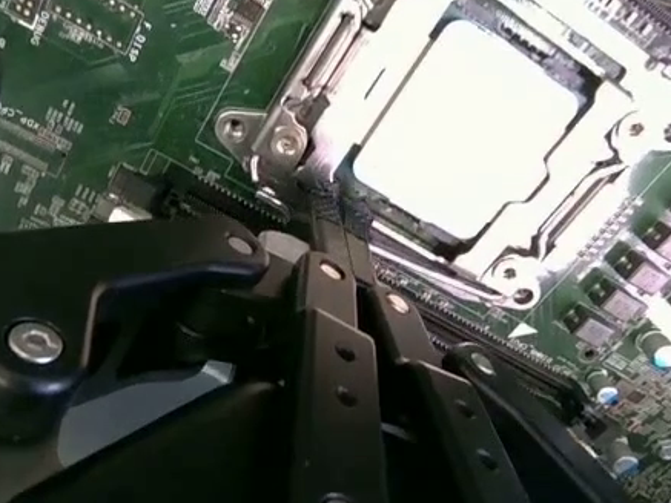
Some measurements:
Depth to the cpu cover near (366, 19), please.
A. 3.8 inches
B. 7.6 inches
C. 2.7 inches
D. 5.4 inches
D
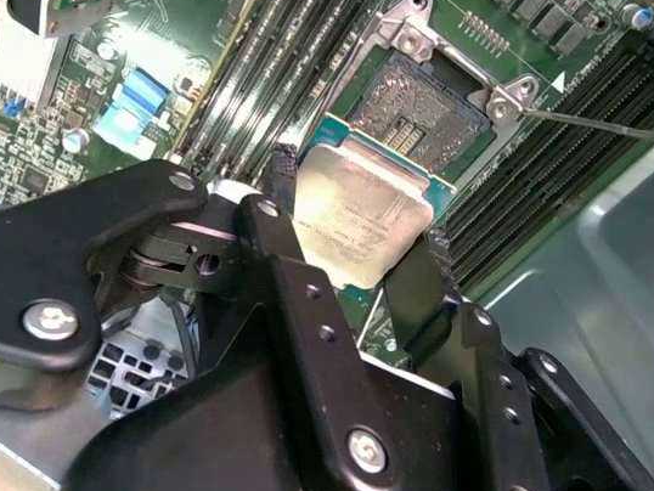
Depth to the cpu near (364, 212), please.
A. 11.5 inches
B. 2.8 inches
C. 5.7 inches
C
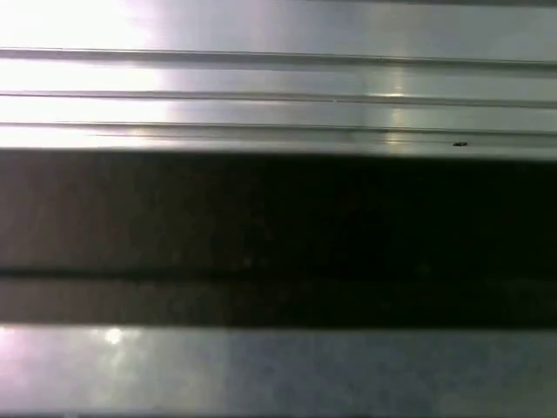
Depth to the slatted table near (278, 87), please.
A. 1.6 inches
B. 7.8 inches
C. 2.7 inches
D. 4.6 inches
B
